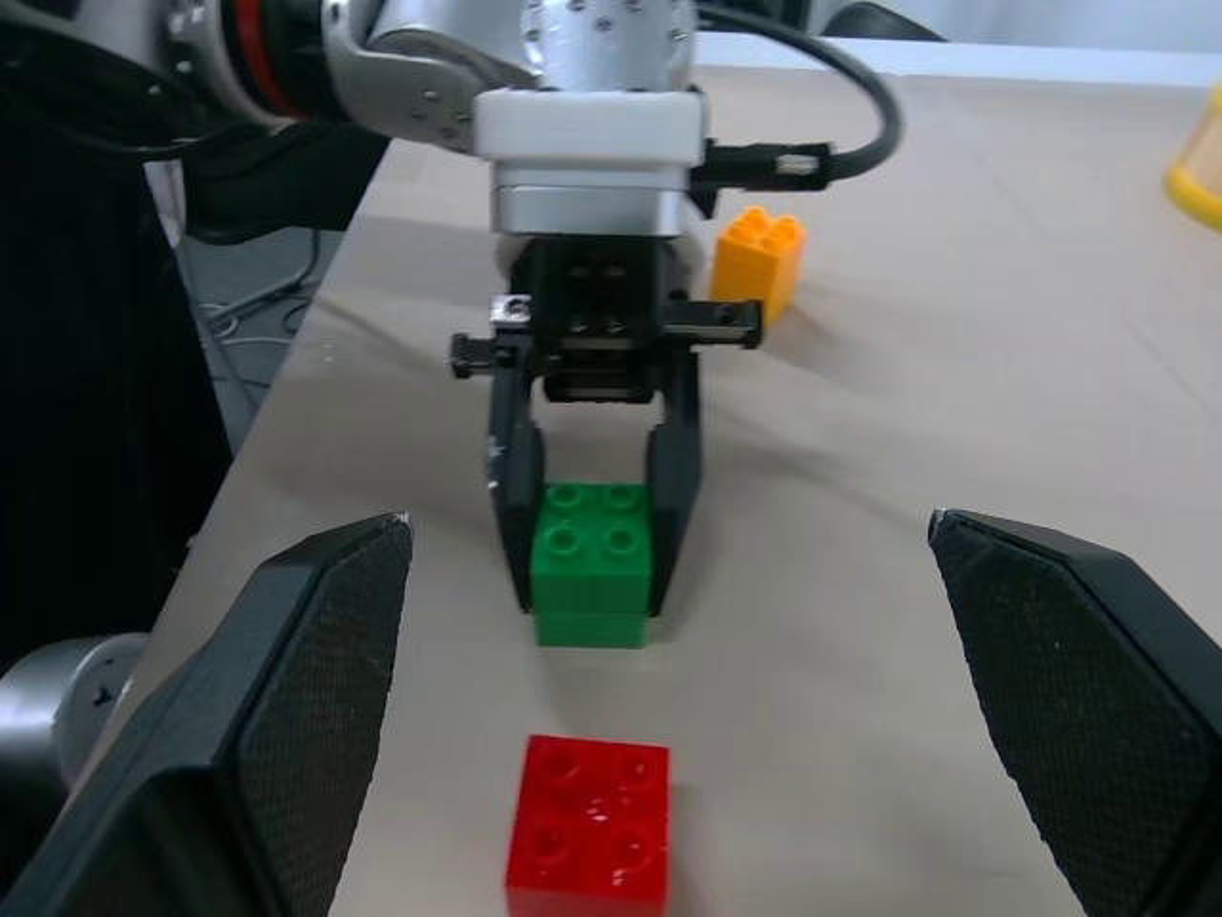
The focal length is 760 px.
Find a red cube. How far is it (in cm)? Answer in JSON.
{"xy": [592, 826], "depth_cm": 15.3}
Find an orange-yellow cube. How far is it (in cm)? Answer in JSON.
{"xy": [757, 262], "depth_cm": 31.8}
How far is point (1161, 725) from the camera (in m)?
0.06
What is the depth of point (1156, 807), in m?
0.06
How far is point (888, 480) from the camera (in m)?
0.26
